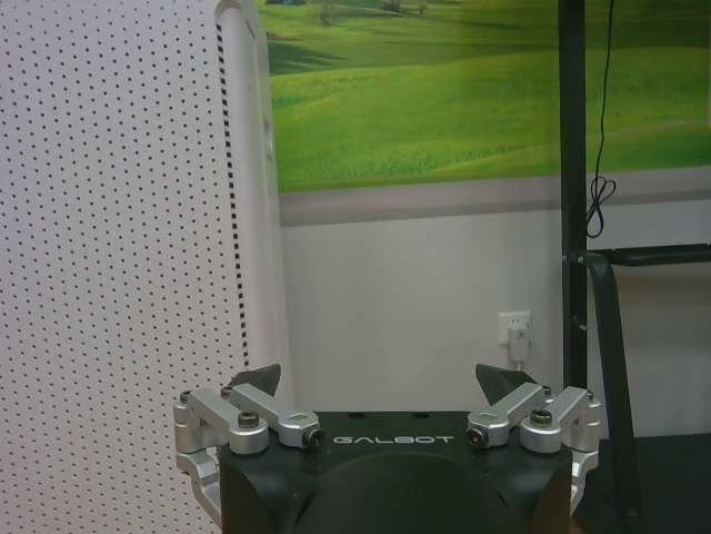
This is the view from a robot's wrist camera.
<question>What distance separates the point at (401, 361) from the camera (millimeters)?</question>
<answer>I'd estimate 1139 millimeters.</answer>
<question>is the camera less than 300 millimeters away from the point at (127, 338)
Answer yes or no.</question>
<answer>no</answer>
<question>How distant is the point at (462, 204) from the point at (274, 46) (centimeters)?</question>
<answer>Around 59.4 centimeters, point to point.</answer>
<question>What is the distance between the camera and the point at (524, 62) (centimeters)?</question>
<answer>Estimated at 107.2 centimeters.</answer>
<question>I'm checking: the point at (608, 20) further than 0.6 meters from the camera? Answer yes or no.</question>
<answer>yes</answer>
